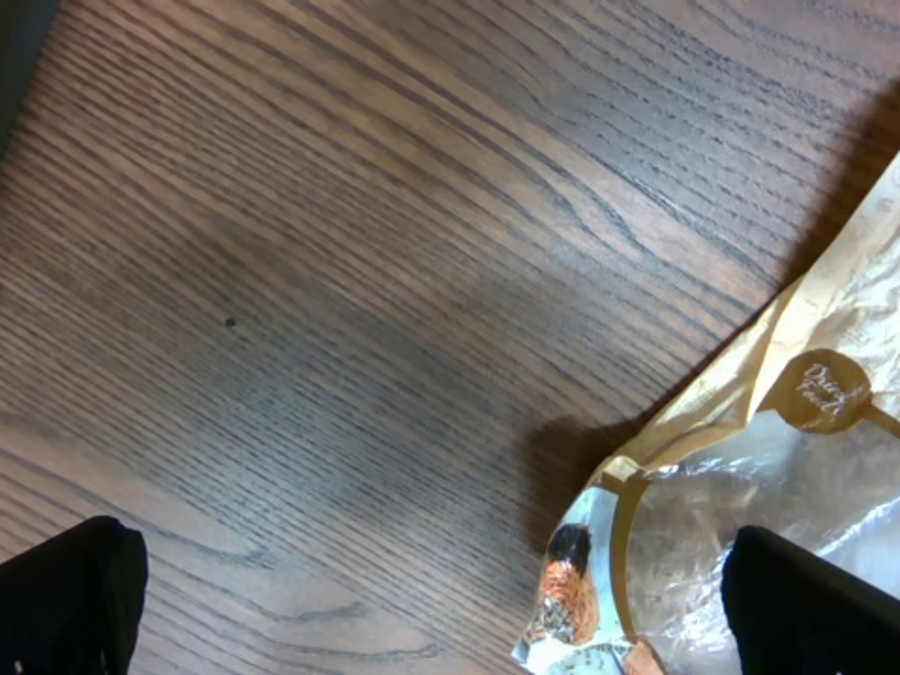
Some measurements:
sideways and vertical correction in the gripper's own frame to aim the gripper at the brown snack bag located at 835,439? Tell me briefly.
Move 10.9 centimeters to the right and 2.2 centimeters down.
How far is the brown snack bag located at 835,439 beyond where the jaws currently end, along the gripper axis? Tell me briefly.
Around 6.2 centimeters to go.
